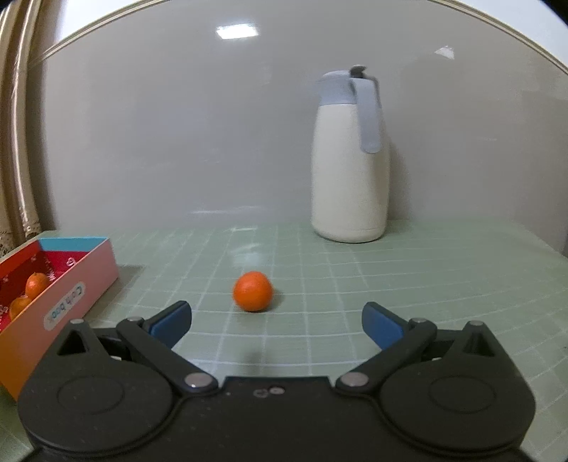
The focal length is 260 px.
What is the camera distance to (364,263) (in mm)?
334

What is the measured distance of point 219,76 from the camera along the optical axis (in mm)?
429

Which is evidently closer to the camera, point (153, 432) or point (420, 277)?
point (153, 432)

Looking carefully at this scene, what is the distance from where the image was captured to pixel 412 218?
49.7cm

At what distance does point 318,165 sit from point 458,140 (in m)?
0.341

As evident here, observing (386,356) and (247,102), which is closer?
(386,356)

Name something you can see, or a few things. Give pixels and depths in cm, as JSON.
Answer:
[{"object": "grey lid", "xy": [337, 90], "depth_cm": 32.4}, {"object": "loose orange", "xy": [253, 291], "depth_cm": 23.7}]

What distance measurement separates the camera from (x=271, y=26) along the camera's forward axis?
0.385 meters

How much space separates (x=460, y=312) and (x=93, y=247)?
0.446 m

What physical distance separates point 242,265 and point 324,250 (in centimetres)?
12.0

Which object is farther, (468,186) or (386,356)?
(468,186)

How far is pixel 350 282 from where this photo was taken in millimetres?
292

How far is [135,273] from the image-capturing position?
1.057 feet

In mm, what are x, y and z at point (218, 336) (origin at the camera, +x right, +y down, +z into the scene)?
(-51, 82, 217)

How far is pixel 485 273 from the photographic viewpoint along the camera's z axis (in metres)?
0.278

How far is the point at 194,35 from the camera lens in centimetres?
39.6

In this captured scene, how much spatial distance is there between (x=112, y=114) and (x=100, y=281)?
41.9cm

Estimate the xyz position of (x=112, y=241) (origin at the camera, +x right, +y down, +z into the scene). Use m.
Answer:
(-0.312, 0.000, 0.431)
